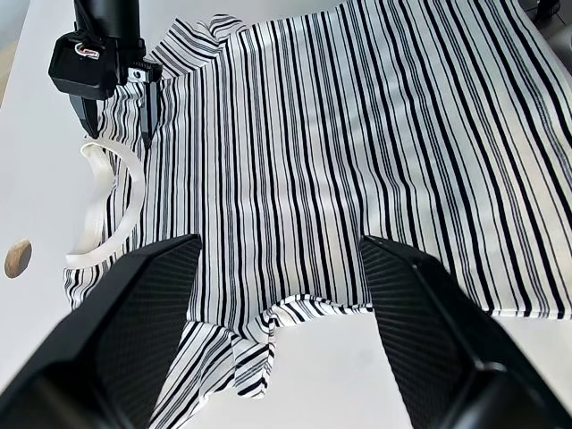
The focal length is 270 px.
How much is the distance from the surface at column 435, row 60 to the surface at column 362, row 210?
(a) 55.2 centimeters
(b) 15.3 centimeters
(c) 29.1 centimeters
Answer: b
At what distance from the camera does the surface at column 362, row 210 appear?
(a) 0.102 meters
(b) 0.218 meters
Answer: b
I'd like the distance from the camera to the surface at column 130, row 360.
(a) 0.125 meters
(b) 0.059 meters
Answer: b
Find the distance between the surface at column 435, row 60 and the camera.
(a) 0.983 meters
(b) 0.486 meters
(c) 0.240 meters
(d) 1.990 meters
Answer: c
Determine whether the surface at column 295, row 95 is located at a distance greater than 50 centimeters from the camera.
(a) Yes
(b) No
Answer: b
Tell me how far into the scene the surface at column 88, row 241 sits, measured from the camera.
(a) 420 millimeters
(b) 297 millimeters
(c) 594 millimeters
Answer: b
